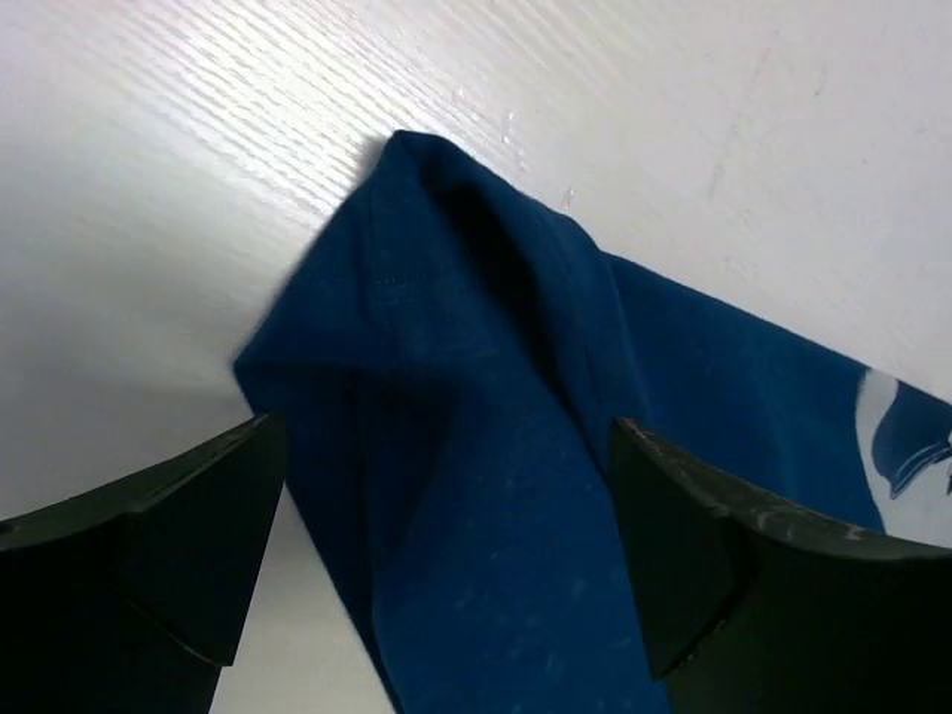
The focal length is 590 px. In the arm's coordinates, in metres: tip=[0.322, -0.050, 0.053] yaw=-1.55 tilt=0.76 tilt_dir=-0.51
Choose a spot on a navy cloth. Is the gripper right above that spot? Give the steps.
Navy cloth: at (451, 353)
Spot straight below the gripper: (396, 390)
Error right in the image ≈ 0.018 m
Error up in the image ≈ 0.012 m
Image right, in the arm's axes = (cos(yaw), sin(yaw)) = (cos(-1.55), sin(-1.55)) = (0.021, -1.000)
Image up, in the arm's axes = (-sin(yaw), cos(yaw)) = (1.000, 0.021)
Move = error right * image right + error up * image up = 0.018 * (0.021, -1.000) + 0.012 * (1.000, 0.021) = (0.012, -0.018) m
New position = tip + move = (0.322, -0.050) + (0.012, -0.018) = (0.334, -0.068) m
Distance to move = sqrt(0.012^2 + (-0.018)^2) = 0.022 m
Lined up (within 0.02 m)? 0.022 >= 0.02, so no
